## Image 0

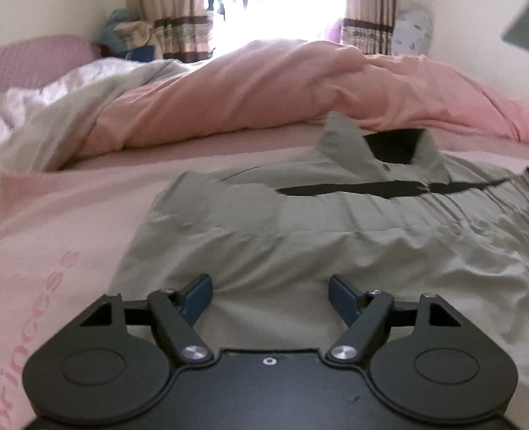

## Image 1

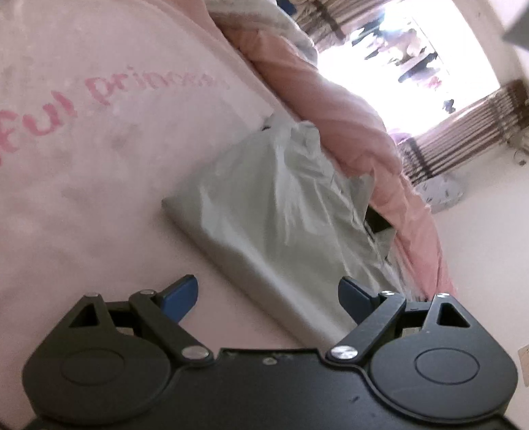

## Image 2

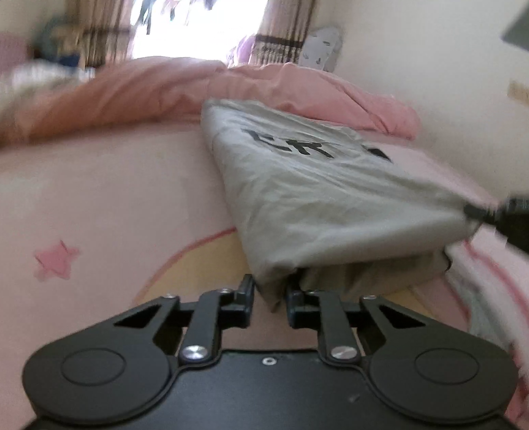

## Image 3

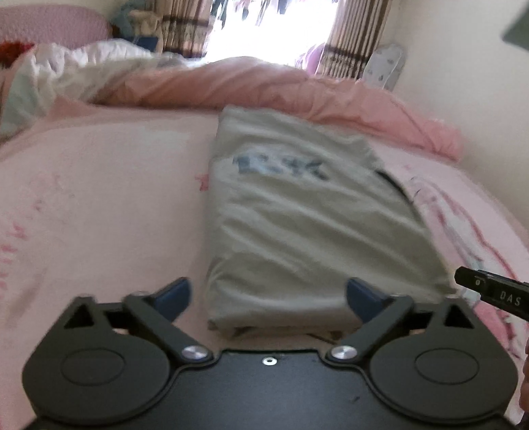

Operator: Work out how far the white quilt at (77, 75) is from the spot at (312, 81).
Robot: 80.9 cm.
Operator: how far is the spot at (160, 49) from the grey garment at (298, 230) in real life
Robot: 220.8 cm.
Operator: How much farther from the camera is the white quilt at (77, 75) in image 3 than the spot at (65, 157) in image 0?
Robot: 16.6 cm.
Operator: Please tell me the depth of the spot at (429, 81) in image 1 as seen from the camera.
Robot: 217.4 cm.
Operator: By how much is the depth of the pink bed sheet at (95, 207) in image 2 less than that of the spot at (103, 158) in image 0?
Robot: 16.5 cm.
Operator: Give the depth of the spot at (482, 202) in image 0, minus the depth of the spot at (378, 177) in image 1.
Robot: -44.1 cm.
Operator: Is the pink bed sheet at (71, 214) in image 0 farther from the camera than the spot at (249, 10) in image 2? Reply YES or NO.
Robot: NO.
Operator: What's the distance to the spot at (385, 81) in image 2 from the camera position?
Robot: 158.0 cm.
